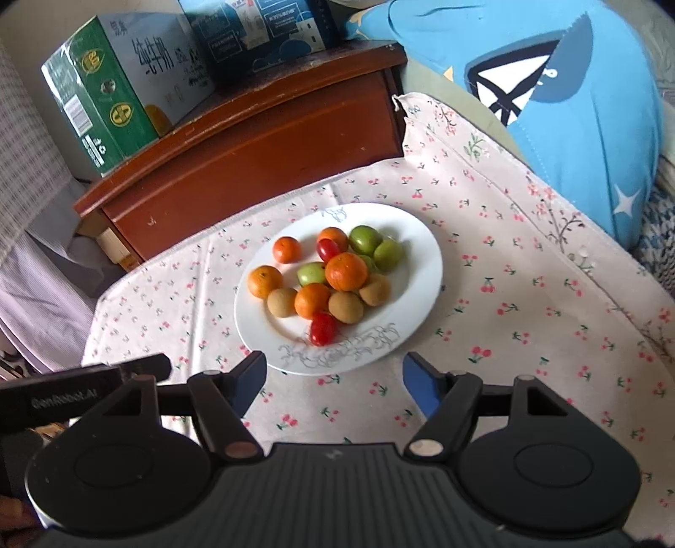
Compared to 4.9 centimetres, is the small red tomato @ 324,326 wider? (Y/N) N
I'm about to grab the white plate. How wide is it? Close to 20.0 centimetres.
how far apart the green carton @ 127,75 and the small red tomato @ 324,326 Close to 35.8 centimetres.
